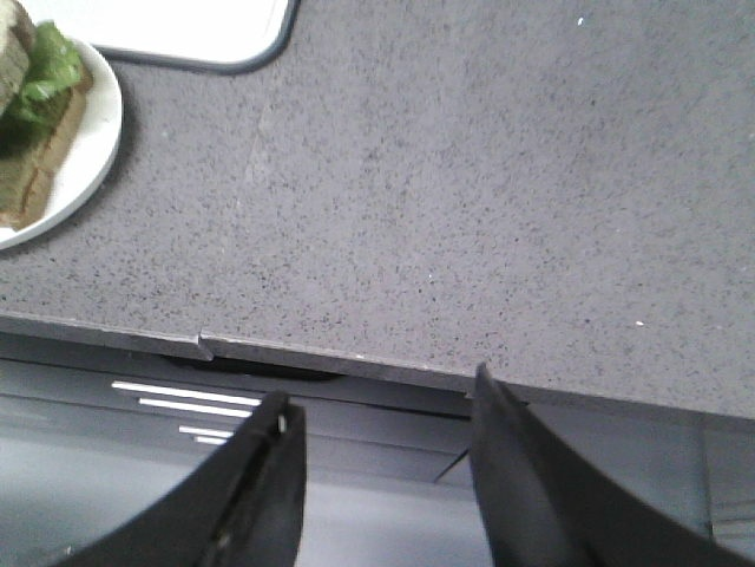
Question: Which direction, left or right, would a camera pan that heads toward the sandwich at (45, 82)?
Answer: left

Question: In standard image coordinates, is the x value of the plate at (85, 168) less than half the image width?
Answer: yes

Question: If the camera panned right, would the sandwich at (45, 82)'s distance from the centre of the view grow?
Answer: yes

